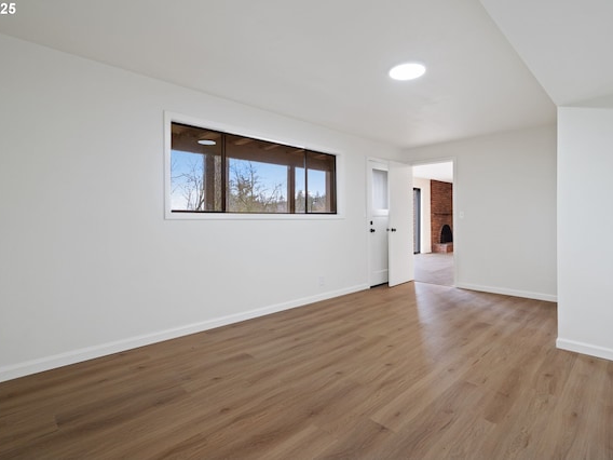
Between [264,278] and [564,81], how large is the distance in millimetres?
3246

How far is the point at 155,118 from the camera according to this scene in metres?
3.00

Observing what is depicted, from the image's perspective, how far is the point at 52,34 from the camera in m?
2.28

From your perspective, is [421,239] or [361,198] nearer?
[361,198]

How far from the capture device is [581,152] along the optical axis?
2.61 m

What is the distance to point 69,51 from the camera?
2.51 m

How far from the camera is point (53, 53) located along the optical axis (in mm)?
2487

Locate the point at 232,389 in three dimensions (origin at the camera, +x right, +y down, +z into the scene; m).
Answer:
(-0.49, 1.07, 2.16)

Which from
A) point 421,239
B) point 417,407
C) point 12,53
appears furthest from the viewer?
point 421,239

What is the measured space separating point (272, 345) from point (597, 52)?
311cm

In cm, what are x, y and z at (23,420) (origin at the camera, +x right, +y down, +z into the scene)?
(-161, 109, 186)

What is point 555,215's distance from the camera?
172 inches

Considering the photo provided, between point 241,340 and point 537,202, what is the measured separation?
4.37 meters

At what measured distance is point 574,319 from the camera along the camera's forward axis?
268cm

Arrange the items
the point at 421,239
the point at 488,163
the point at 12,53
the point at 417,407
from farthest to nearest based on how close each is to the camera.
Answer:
the point at 421,239 → the point at 488,163 → the point at 12,53 → the point at 417,407

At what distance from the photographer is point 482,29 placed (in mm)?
2130

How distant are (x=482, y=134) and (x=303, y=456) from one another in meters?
4.97

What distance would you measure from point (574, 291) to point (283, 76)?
3123mm

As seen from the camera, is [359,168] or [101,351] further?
[359,168]

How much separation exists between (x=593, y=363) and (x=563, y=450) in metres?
1.34

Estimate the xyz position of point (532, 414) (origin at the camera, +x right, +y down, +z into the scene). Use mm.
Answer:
(1294, 1053, 1817)

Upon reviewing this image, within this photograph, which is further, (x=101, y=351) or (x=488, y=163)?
(x=488, y=163)

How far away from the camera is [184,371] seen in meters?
2.42
